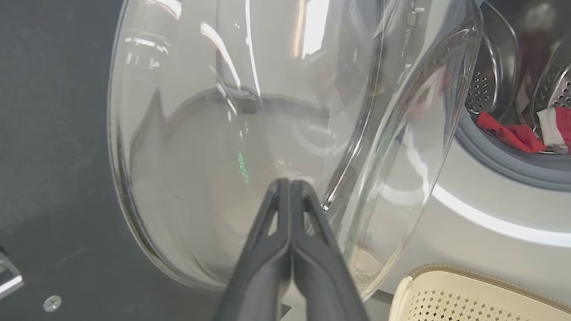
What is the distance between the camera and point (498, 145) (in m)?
0.448

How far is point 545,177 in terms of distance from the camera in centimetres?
43.1

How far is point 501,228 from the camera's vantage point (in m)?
0.474

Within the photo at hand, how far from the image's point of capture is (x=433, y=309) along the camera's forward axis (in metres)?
0.540

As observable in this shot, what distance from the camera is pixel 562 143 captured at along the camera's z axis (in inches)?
18.01

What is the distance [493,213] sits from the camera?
0.480 metres

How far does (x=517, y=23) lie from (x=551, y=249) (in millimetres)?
430

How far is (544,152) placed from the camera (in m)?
0.467

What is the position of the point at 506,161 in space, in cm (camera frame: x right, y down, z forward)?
(27.3, 0.2, 44.2)

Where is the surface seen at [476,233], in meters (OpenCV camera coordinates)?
(0.255, 0.098, 0.489)

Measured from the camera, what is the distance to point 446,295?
527 millimetres

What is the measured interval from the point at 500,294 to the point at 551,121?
0.241 meters

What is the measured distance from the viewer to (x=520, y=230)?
1.536 ft

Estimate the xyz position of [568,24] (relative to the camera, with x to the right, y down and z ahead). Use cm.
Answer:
(48.4, -23.1, 58.4)
